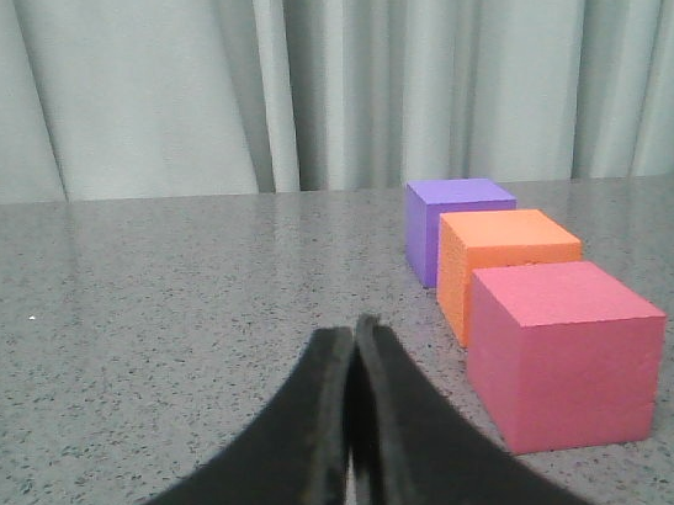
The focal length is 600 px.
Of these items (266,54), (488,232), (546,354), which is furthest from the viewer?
(266,54)

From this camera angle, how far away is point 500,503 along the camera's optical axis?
0.205ft

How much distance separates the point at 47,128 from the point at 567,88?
542mm

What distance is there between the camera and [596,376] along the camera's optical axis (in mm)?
240

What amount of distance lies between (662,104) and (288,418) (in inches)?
27.68

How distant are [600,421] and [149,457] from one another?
0.18 metres

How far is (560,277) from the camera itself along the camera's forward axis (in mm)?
270

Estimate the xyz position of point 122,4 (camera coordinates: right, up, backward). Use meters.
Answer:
(-0.206, 0.239, -0.581)

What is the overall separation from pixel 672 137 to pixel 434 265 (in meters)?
0.44

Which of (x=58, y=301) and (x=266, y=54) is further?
(x=266, y=54)

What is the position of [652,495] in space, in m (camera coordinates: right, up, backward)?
(0.116, -0.090, -0.226)

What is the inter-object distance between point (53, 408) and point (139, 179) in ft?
1.27

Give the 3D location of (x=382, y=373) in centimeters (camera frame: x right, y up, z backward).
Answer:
(0.7, -1.9, -9.6)

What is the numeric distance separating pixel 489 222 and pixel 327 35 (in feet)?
1.18

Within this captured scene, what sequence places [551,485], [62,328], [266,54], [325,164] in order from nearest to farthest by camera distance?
[551,485] < [62,328] < [266,54] < [325,164]

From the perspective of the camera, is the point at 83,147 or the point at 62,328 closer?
the point at 62,328

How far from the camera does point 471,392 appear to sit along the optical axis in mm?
291

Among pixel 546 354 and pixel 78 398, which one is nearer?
pixel 546 354

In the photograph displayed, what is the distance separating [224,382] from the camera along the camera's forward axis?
0.31 metres

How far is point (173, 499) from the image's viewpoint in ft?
0.21

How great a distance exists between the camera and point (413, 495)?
6.4cm

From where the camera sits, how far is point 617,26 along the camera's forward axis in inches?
24.76

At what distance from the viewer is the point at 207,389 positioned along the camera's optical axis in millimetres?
301
